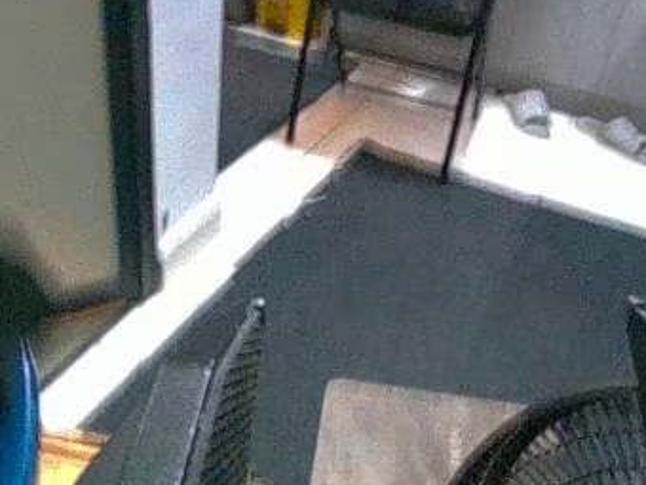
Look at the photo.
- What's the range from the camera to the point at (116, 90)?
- From the viewpoint of this photo, the point at (116, 90) is 106.4 cm away.
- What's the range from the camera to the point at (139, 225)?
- From the viewpoint of this photo, the point at (139, 225) is 117.6 cm away.
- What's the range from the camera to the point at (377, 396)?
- From the viewpoint of this photo, the point at (377, 396) is 112.6 cm away.
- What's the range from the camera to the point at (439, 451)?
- From the viewpoint of this photo, the point at (439, 451) is 105.2 cm away.
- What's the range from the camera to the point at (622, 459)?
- From the viewpoint of this photo, the point at (622, 459) is 44.0 cm away.
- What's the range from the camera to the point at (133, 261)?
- From the viewpoint of this photo, the point at (133, 261) is 120.4 cm away.
